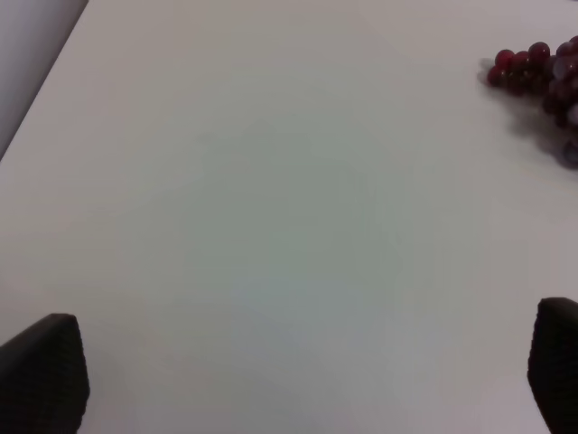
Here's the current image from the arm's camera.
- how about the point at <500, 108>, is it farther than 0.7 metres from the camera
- no
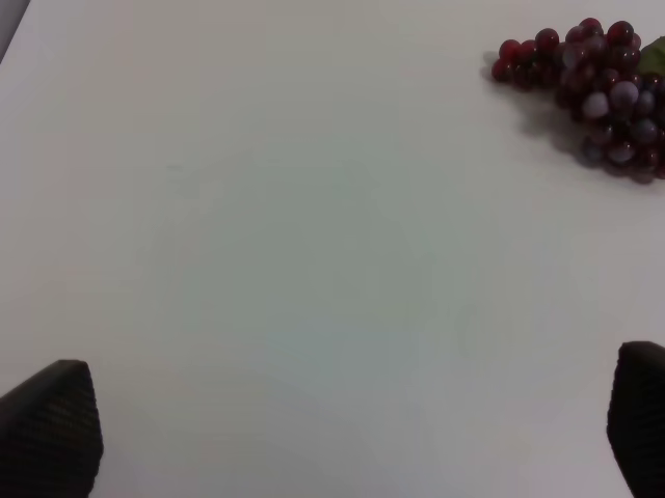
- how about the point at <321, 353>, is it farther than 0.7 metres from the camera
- no
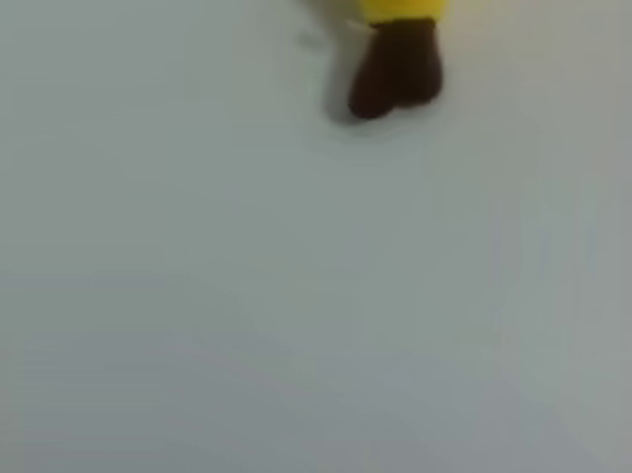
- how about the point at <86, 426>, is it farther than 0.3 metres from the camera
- yes
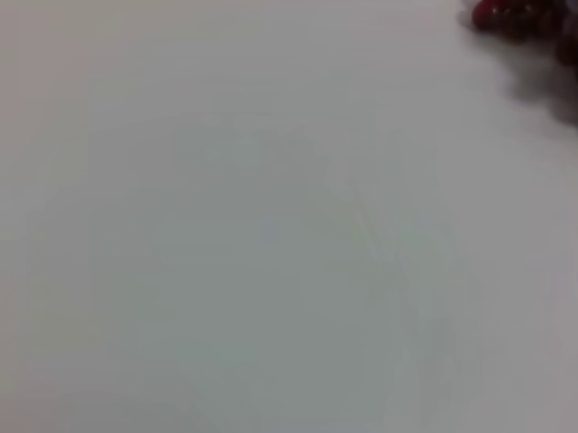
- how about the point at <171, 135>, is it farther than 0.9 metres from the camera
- no
